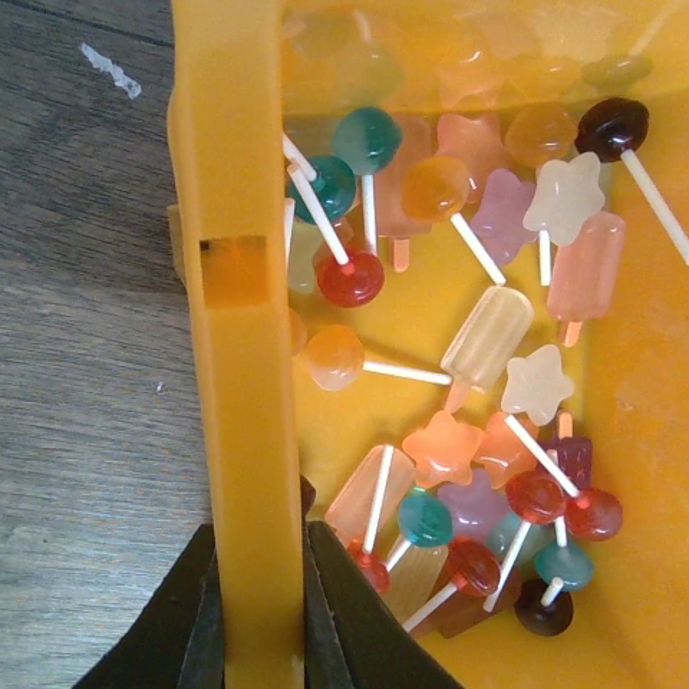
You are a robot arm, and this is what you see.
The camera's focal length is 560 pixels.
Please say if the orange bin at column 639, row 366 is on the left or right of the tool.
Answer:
Right, as far as I can tell.
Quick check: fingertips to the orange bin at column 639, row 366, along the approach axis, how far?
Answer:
Something like 0.050 m.
